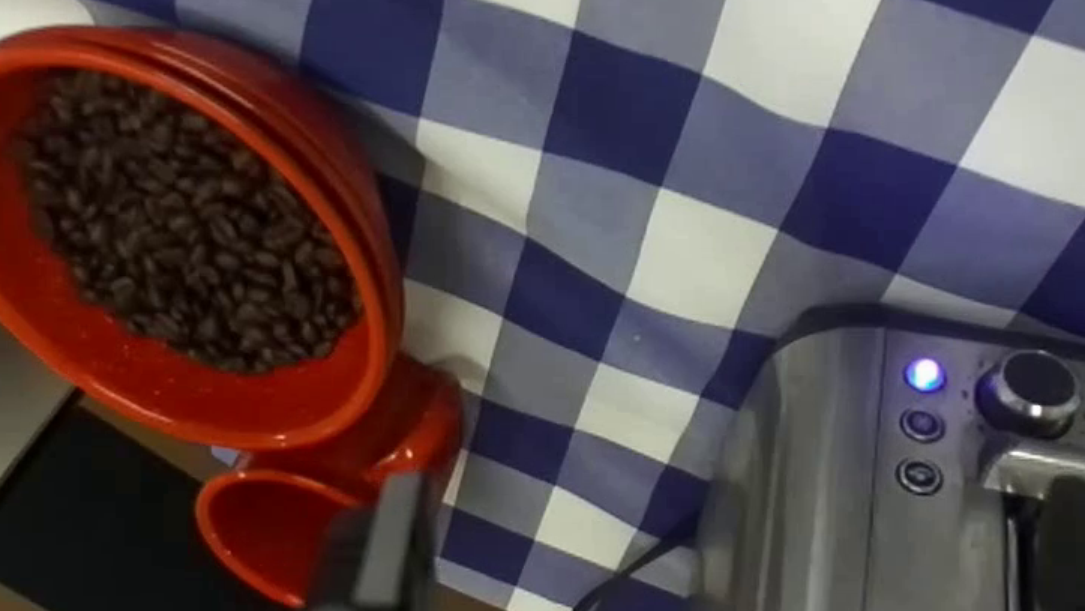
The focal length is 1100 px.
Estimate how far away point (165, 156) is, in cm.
36.1
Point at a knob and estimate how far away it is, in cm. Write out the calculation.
Pixel: (1028, 391)
Edge pixels: (1027, 352), (1027, 436)
Size in pixels = 436 - 352 = 84 px
True size ≈ 2.5 cm
Depth = focal length * true size / size in pixels = 1100 * 2.5 / 84 = 32.7 cm
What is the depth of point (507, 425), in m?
0.460
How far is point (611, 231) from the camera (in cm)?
37.2
